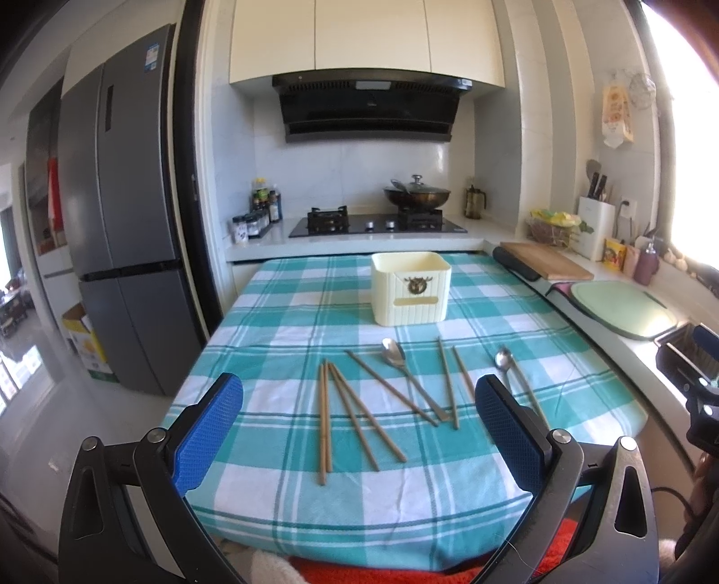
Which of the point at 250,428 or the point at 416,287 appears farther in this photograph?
the point at 416,287

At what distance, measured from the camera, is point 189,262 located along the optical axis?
0.926 metres

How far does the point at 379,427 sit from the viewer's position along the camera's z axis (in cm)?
35.5

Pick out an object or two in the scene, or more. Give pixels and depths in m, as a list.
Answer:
- checked cloth (279, 315): 0.648 m

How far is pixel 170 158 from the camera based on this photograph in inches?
29.31

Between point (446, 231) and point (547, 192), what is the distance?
1.870ft

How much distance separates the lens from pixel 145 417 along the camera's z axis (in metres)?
1.121

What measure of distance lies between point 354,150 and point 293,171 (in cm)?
35.7

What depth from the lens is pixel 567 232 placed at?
88.8 centimetres

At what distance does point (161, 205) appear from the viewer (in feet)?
2.705

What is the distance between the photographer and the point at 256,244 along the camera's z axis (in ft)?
3.342

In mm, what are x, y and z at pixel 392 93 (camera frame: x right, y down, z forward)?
(167, -980, 1062)

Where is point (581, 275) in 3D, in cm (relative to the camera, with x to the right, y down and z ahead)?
(68.1, -6.8, 63.8)

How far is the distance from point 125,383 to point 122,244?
953 mm

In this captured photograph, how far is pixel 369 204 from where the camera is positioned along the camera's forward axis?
1506 mm

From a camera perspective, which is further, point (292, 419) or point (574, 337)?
point (574, 337)

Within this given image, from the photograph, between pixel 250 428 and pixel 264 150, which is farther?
pixel 264 150

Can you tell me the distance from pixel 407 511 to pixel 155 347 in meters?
1.359
